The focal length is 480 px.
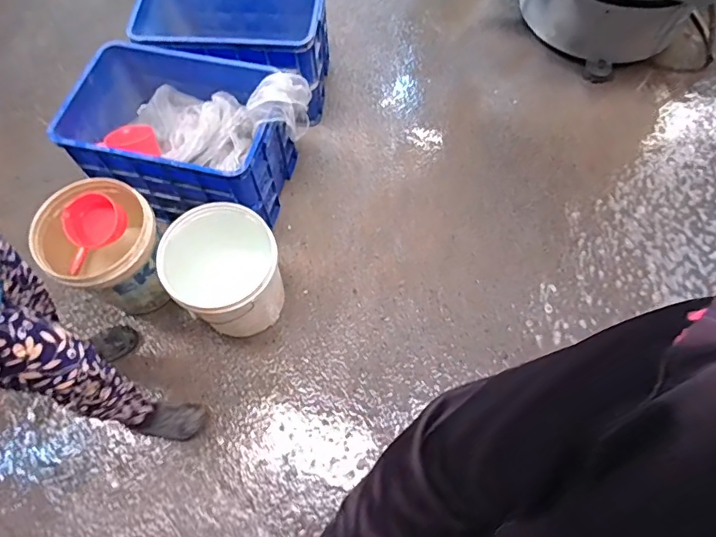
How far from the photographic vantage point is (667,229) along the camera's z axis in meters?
1.67

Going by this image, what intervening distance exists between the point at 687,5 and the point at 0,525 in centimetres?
266.0

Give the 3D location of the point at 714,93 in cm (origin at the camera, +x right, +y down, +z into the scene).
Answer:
(143.5, -70.3, 191.8)

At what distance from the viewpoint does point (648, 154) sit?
69.59 inches

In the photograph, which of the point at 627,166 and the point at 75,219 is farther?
the point at 627,166

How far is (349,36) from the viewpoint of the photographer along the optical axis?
203.4 centimetres

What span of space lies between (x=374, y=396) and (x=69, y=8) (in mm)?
2107

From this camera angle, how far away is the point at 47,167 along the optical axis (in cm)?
177.2

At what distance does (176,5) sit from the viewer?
5.874 feet

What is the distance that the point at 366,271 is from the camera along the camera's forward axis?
5.224 feet

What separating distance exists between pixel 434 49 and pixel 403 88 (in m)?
0.26

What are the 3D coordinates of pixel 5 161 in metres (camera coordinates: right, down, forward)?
(-1.332, -0.403, 1.800)

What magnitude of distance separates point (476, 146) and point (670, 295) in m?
0.83

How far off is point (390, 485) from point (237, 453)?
1105 millimetres

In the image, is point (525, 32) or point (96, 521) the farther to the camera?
point (525, 32)

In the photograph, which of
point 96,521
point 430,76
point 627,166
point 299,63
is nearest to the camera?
point 96,521

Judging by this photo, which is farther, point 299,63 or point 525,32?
point 525,32

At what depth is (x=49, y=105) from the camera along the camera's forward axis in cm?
189.2

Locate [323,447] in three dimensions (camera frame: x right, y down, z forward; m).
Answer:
(-0.097, 0.506, 1.352)

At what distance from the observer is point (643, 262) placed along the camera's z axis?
1.60 m

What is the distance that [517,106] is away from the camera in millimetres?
1843

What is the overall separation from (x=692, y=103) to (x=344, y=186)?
1.43 m

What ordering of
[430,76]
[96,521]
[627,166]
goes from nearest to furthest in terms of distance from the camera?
[96,521] → [627,166] → [430,76]
